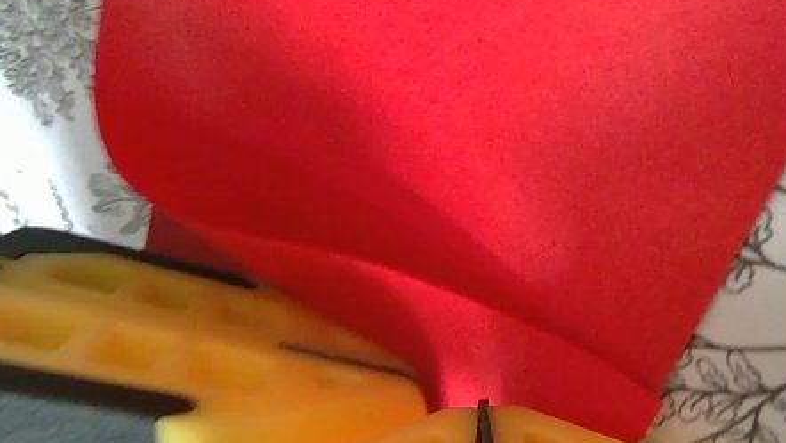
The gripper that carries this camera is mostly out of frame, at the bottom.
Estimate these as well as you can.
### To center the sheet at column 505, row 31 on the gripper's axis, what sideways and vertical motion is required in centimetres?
right 0.2 centimetres and up 5.3 centimetres

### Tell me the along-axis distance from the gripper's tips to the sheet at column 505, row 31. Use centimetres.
0.7 centimetres

